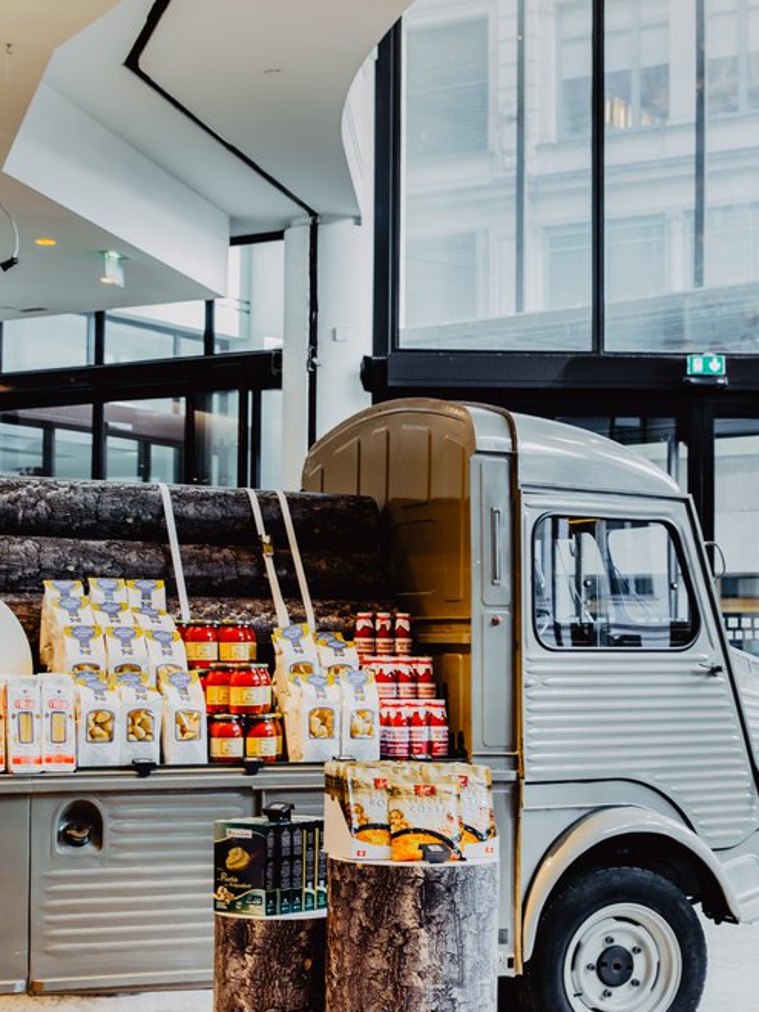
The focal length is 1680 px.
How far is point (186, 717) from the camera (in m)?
5.262
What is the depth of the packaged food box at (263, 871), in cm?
416.0
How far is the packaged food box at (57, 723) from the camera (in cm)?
502.0
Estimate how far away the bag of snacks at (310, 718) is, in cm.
546.1
